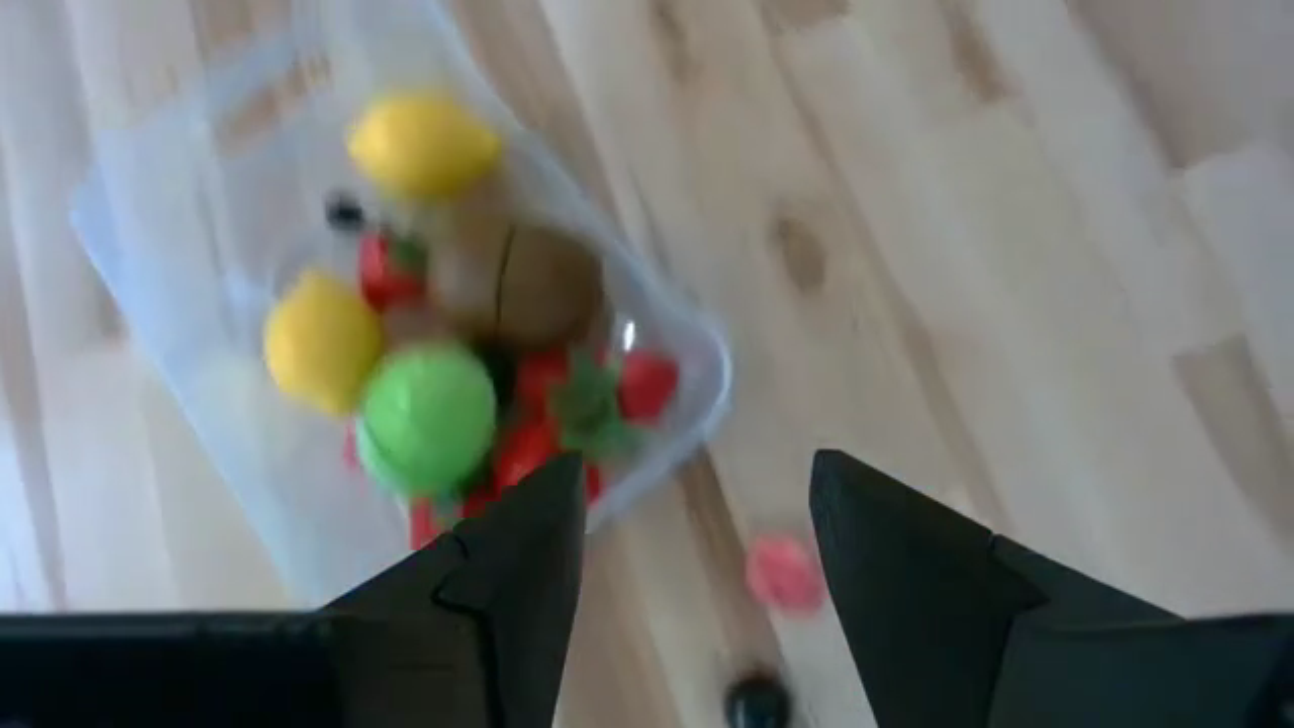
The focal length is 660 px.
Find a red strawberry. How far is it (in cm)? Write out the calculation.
Pixel: (650, 371)
Opposite edges: (648, 352), (648, 421)
Size in the image = 421 − 352 = 69 px
Actual size ≈ 2.5 cm
Depth = focal length × actual size / size in the image = 660 × 2.5 / 69 = 23.9 cm
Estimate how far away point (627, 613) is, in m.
0.248
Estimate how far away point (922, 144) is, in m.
0.277
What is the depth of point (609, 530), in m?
0.254
